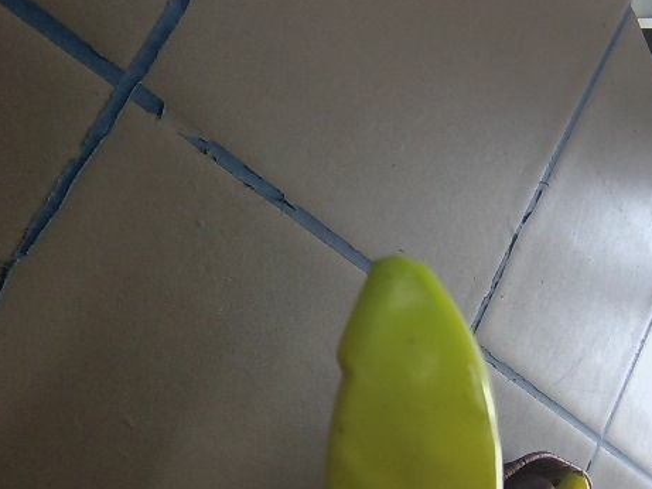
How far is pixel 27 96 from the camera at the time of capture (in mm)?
322

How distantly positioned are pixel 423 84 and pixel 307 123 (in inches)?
4.55

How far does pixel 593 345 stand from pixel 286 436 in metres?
0.48

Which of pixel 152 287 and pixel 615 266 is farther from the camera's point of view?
pixel 615 266

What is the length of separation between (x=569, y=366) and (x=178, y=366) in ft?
1.72

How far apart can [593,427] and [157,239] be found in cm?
69.2

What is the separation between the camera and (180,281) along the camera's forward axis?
399mm

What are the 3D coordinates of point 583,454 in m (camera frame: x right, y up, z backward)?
(0.338, -0.276, -0.849)

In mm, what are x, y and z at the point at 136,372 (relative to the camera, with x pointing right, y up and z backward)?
(-111, -75, -393)

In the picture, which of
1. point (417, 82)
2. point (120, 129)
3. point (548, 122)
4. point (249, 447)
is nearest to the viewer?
point (120, 129)

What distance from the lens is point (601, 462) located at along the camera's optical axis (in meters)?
0.90

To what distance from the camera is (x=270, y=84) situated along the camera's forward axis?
16.15 inches

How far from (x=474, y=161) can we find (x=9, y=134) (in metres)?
0.37

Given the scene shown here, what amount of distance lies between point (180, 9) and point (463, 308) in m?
0.36

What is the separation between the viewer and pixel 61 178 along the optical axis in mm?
341

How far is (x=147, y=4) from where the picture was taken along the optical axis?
0.35 m

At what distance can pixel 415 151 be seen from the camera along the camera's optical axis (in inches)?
20.07

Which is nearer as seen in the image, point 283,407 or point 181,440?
point 181,440

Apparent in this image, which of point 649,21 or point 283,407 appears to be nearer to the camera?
point 283,407

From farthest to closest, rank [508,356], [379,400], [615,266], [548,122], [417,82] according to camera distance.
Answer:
1. [615,266]
2. [508,356]
3. [548,122]
4. [417,82]
5. [379,400]

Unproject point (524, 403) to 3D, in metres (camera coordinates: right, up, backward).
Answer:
(0.217, -0.174, -0.711)

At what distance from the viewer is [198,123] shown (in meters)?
0.38

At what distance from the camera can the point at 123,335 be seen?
38.2 centimetres
